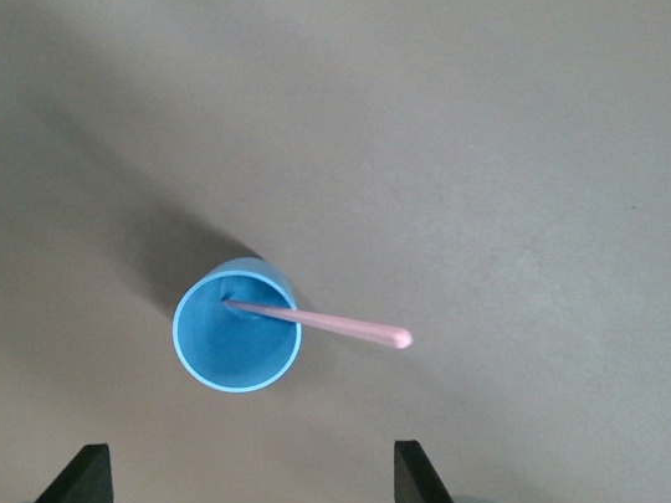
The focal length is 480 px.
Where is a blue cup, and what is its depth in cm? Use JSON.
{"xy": [236, 352], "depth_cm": 34.3}
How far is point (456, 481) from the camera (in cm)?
42.6
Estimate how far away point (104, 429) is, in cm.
41.9
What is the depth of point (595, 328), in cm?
39.3
